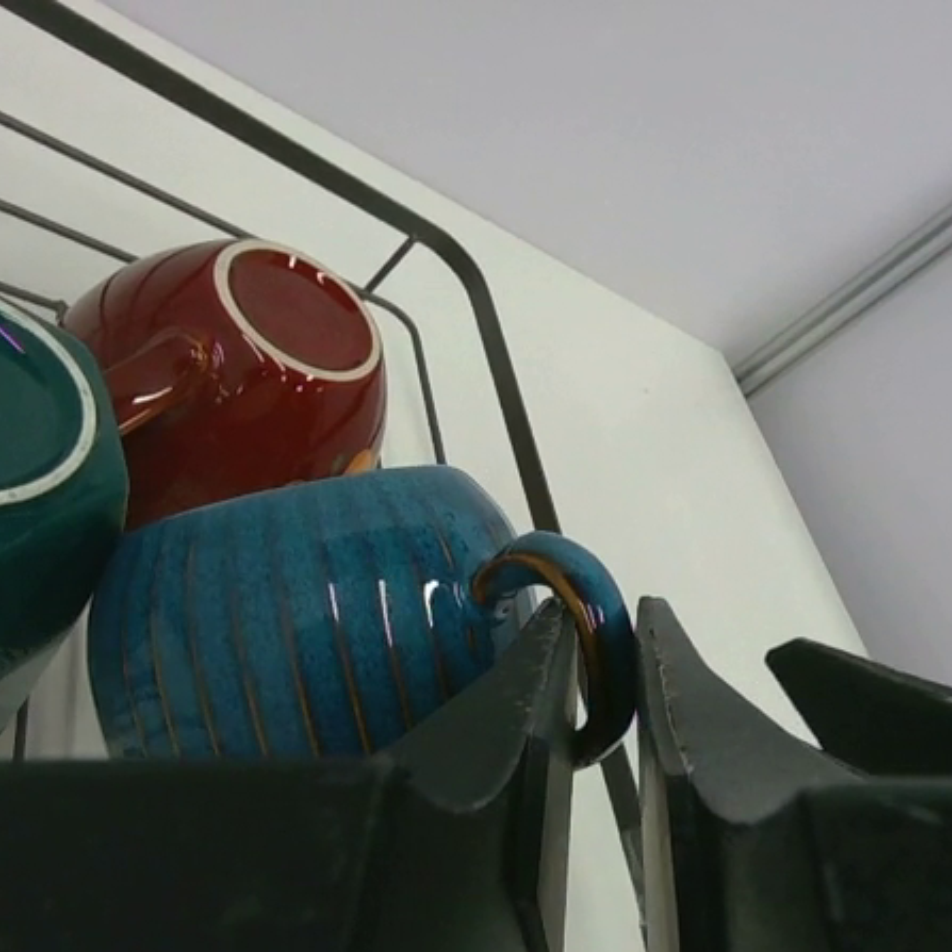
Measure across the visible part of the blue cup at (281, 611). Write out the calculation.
True span ≈ 8.7 cm
Edges: (93, 609), (627, 617)
Apparent span = √((627 − 93)² + (617 − 609)²) = 534 px
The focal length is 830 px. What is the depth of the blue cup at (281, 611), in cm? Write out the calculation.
Distance = focal length × true span / apparent span = 830 × 8.7 / 534 = 13.5 cm
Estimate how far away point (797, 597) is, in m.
0.70
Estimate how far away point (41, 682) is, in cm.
24.4
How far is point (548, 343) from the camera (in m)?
0.61
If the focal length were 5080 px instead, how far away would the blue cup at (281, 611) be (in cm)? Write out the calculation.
Distance = focal length × true span / apparent span = 5080 × 8.7 / 534 = 82.8 cm
